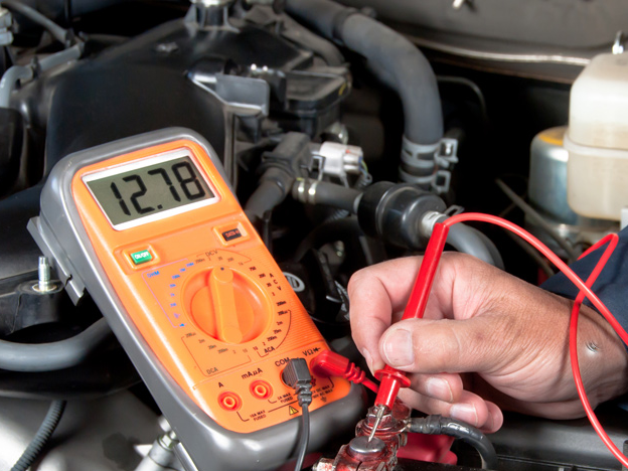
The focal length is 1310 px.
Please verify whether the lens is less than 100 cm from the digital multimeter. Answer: Yes.
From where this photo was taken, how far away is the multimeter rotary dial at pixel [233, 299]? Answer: Approx. 64.3 cm.
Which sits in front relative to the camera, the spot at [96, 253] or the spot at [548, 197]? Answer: The spot at [96, 253].
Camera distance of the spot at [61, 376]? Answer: Approx. 64.6 cm.
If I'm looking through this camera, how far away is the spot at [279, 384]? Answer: Approx. 62.9 cm.
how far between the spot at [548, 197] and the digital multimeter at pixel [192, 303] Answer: Approx. 38.1 cm.
